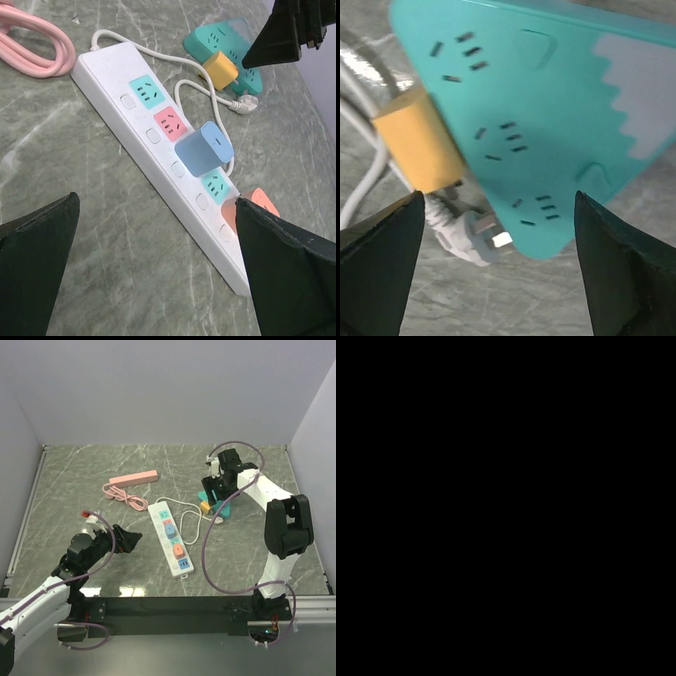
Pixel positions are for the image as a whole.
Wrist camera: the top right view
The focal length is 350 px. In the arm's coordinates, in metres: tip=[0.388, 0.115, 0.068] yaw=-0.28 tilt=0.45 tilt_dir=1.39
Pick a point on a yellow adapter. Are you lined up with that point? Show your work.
Yellow adapter: at (417, 139)
Where the gripper would land: (501, 175)
Error right in the image ≈ -0.037 m
Error up in the image ≈ 0.023 m
Image right, in the arm's axes = (cos(yaw), sin(yaw)) = (cos(-0.28), sin(-0.28)) = (0.961, -0.276)
Image up, in the arm's axes = (-sin(yaw), cos(yaw)) = (0.276, 0.961)
Move = error right × image right + error up × image up = -0.037 × (0.961, -0.276) + 0.023 × (0.276, 0.961) = (-0.029, 0.032) m
New position = tip + move = (0.388, 0.115) + (-0.029, 0.032) = (0.359, 0.147) m
Length of the move = √((-0.029)² + 0.032²) = 0.043 m
Lined up (within 0.02 m)? 0.043 ≥ 0.02, so no
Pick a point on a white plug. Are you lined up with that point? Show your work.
White plug: at (476, 235)
Where the gripper would land: (501, 175)
Error right in the image ≈ -0.016 m
Error up in the image ≈ -0.043 m
Image right, in the arm's axes = (cos(yaw), sin(yaw)) = (cos(-0.28), sin(-0.28)) = (0.961, -0.276)
Image up, in the arm's axes = (-sin(yaw), cos(yaw)) = (0.276, 0.961)
Move = error right × image right + error up × image up = -0.016 × (0.961, -0.276) + (-0.043) × (0.276, 0.961) = (-0.027, -0.037) m
New position = tip + move = (0.388, 0.115) + (-0.027, -0.037) = (0.361, 0.078) m
Length of the move = √((-0.027)² + (-0.037)²) = 0.046 m
Lined up (within 0.02 m)? 0.046 ≥ 0.02, so no
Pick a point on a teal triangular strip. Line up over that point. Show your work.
Teal triangular strip: at (574, 97)
Where the gripper would land: (501, 175)
Error right in the image ≈ 0.032 m
Error up in the image ≈ 0.041 m
Image right, in the arm's axes = (cos(yaw), sin(yaw)) = (cos(-0.28), sin(-0.28)) = (0.961, -0.276)
Image up, in the arm's axes = (-sin(yaw), cos(yaw)) = (0.276, 0.961)
Move = error right × image right + error up × image up = 0.032 × (0.961, -0.276) + 0.041 × (0.276, 0.961) = (0.042, 0.031) m
New position = tip + move = (0.388, 0.115) + (0.042, 0.031) = (0.430, 0.146) m
Length of the move = √(0.042² + 0.031²) = 0.052 m
Lined up before moving (within 0.02 m)? 0.052 ≥ 0.02, so no
